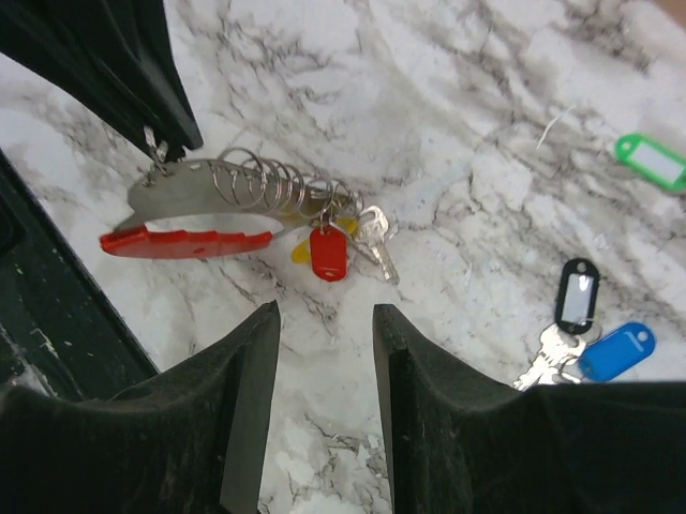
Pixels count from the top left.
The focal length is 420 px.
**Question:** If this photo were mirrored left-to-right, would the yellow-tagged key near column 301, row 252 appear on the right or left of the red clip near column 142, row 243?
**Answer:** left

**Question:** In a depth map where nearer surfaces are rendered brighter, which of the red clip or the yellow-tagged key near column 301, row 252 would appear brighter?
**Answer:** the red clip

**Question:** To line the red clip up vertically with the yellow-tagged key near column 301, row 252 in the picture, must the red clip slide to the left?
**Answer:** no

